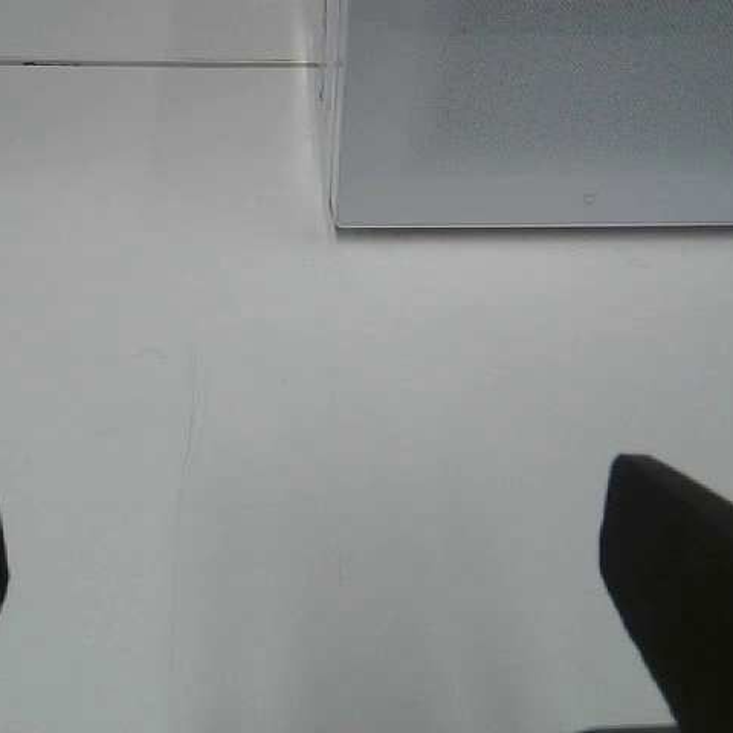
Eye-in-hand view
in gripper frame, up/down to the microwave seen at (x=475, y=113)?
up: 33 millimetres
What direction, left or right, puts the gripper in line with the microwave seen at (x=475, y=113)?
right
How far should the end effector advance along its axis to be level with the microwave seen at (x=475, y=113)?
approximately 387 millimetres
